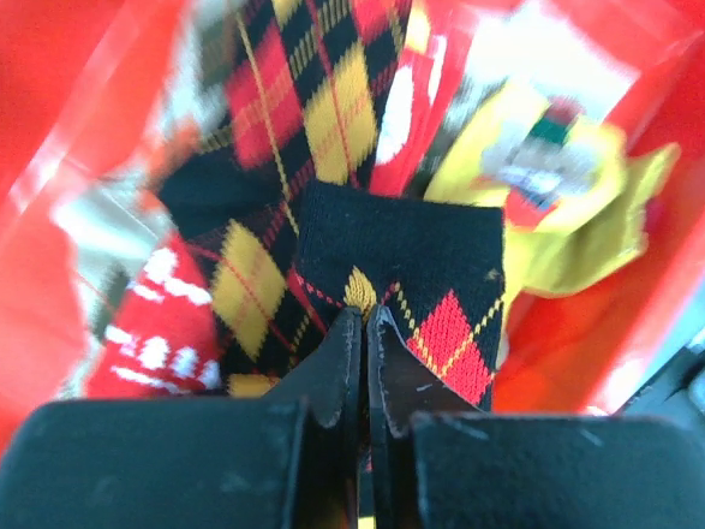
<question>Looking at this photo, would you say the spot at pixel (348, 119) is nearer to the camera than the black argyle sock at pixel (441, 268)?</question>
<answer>no</answer>
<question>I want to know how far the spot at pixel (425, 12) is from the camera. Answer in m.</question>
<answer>0.222</answer>
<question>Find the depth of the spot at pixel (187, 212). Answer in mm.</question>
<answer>201</answer>
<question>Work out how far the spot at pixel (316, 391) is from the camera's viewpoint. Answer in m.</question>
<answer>0.083</answer>
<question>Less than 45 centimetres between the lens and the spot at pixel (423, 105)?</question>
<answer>yes</answer>
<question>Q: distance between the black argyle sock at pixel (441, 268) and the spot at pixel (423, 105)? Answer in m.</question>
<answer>0.107</answer>
